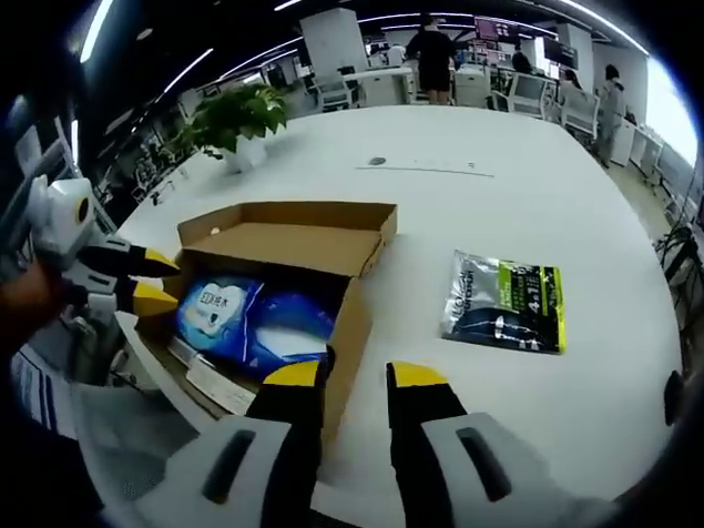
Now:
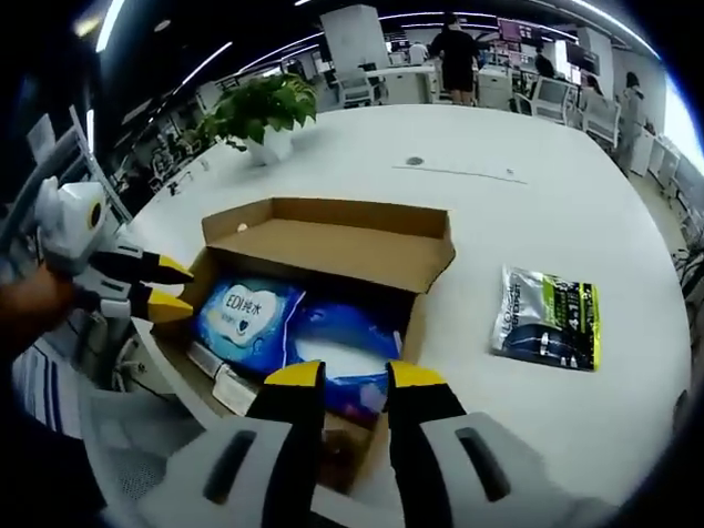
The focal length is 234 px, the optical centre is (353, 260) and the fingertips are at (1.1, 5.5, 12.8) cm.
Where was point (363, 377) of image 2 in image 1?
[306, 355]
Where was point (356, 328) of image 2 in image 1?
[306, 315]
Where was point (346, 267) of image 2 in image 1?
[299, 260]
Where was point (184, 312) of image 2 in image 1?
[168, 305]
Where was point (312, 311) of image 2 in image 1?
[270, 301]
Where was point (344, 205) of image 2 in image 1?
[304, 206]
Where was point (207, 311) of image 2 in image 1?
[185, 309]
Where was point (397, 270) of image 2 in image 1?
[342, 259]
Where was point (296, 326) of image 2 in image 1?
[258, 316]
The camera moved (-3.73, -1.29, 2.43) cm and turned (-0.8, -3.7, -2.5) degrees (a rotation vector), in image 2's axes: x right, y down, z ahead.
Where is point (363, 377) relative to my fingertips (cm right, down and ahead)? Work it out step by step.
In image 1: (306, 355)
Lens distortion: too large to triangulate
Estimated depth ≈ 16.2 cm
Right of the camera ≈ 0.7 cm
Down from the camera ≈ 9.0 cm
From the fingertips = (right, down, depth) − fingertips = (0.7, 9.0, 16.2) − (1.1, 5.5, 12.8) = (-0.4, 3.5, 3.4) cm
Between the fingers? no
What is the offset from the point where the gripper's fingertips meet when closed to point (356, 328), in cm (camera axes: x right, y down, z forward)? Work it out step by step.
In image 1: (306, 315)
Lens distortion: small
Corrected for the turn = (306, 315) rotated by (0.8, 3.7, 2.5) degrees = (319, 309)
Disparity in x = 319 − 356 = -37 px
Pixels from centre = 319 − 353 = -34 px
Depth = (focal length × move right − pixels from centre × move ahead) ÷ disparity = (234 × (-3.73) − (-34) × 2.43) ÷ (-37) = (-872.82 − (-82.62)) ÷ (-37) = -790.2 ÷ (-37) = 21.4 cm
Right of the camera ≈ 0.3 cm
Down from the camera ≈ 6.5 cm
From the fingertips = (right, down, depth) − fingertips = (0.3, 6.5, 21.4) − (1.1, 5.5, 12.8) = (-0.8, 1.0, 8.6) cm
Between the fingers? no
